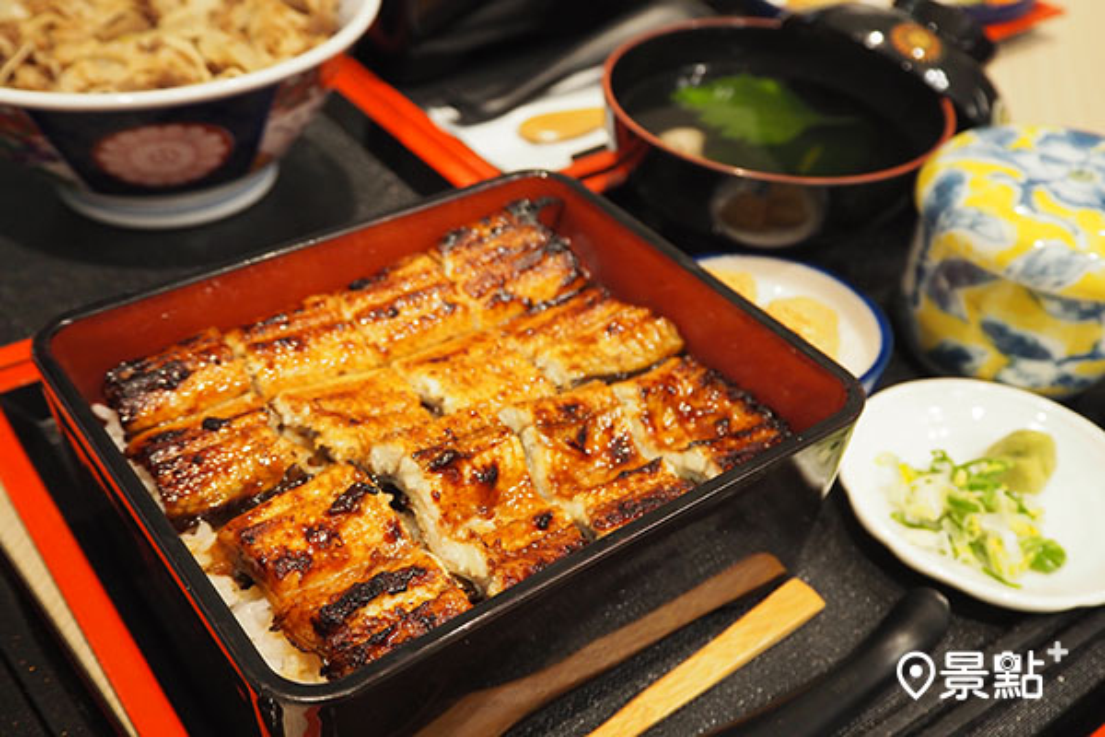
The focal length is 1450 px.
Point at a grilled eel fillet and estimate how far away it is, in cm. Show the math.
Location: (341, 570)
Opposite edges: (245, 513), (433, 627)
Apparent size = sqrt((433 - 245)**2 + (627 - 513)**2) = 220 px
True size ~ 4.9 cm
Distance from the camera = focal length * true size / apparent size = 1450 * 4.9 / 220 = 32.3 cm
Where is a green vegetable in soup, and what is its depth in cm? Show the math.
Location: (752, 109)
Opposite edges: (673, 94), (849, 120)
Apparent size = sqrt((849 - 673)**2 + (120 - 94)**2) = 178 px
True size ~ 6.1 cm
Distance from the camera = focal length * true size / apparent size = 1450 * 6.1 / 178 = 49.7 cm
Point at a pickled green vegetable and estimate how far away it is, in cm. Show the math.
Location: (980, 507)
Opposite edges: (886, 489), (1061, 546)
Apparent size = sqrt((1061 - 886)**2 + (546 - 489)**2) = 184 px
True size ~ 4.9 cm
Distance from the camera = focal length * true size / apparent size = 1450 * 4.9 / 184 = 38.6 cm
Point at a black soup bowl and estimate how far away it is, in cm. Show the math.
Location: (768, 128)
Opposite edges: (610, 109), (938, 146)
Apparent size = sqrt((938 - 610)**2 + (146 - 109)**2) = 330 px
True size ~ 11.0 cm
Distance from the camera = focal length * true size / apparent size = 1450 * 11.0 / 330 = 48.3 cm
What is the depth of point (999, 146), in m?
0.426
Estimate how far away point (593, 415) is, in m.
0.361
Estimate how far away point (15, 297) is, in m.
0.428
